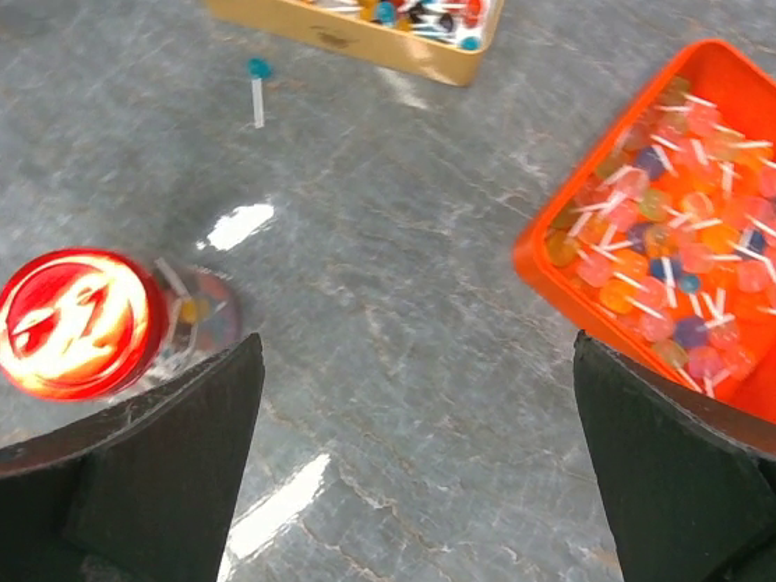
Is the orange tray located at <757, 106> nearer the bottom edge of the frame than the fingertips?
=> No.
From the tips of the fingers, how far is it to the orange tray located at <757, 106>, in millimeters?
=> 331 millimeters.
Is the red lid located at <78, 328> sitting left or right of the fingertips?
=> Left.
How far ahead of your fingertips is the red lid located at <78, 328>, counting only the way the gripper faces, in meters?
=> 0.046 meters.
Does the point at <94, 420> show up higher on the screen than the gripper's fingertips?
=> No.
